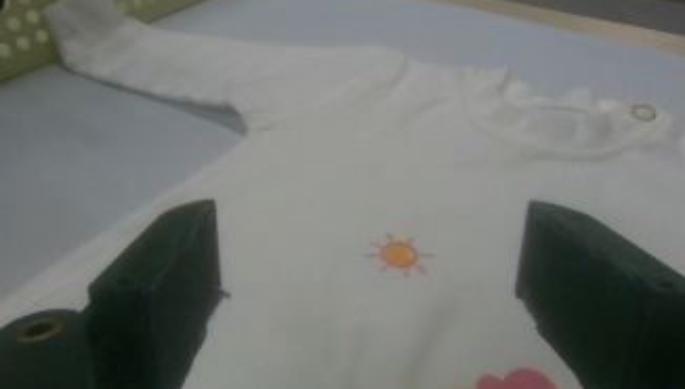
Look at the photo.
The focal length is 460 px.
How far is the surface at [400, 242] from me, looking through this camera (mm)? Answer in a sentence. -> The surface at [400, 242] is at a depth of 208 millimetres.
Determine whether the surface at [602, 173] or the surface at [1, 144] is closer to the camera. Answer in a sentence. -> In the comparison between the surface at [602, 173] and the surface at [1, 144], the closer to the camera is the surface at [602, 173].
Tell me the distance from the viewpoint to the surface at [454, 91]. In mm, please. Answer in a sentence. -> In camera coordinates, the surface at [454, 91] has a depth of 299 millimetres.
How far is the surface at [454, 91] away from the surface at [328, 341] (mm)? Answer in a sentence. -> Between the surface at [454, 91] and the surface at [328, 341], the distance is 193 millimetres.
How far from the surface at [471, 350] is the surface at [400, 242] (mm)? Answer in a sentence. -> The actual distance between the surface at [400, 242] and the surface at [471, 350] is close to 58 millimetres.
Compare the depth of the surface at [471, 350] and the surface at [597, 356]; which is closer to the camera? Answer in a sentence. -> From the camera's viewpoint, the closer of the surface at [471, 350] and the surface at [597, 356] is the surface at [597, 356].
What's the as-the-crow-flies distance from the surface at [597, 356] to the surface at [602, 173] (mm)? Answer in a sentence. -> The surface at [597, 356] and the surface at [602, 173] are 191 millimetres apart.
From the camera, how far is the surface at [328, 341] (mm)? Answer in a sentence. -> The range from the camera to the surface at [328, 341] is 171 millimetres.
